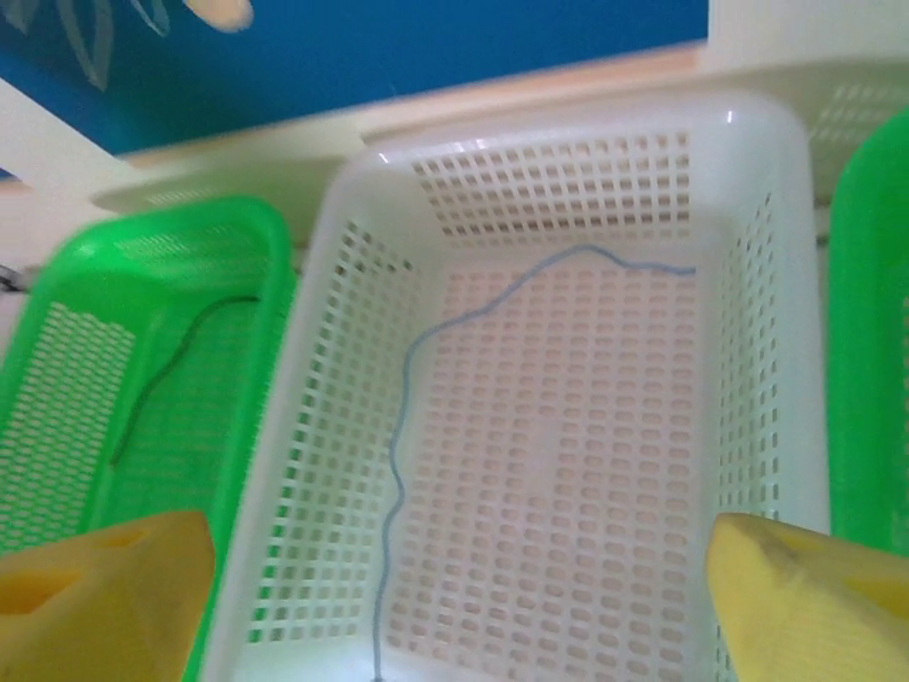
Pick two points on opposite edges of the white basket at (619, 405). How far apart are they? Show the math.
Real size ≈ 26.3 cm
Edges: (274, 387), (821, 387)
Size in the image = 821 - 274 = 547 px
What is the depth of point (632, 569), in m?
0.305
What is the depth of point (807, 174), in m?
0.244
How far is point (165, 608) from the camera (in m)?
0.082
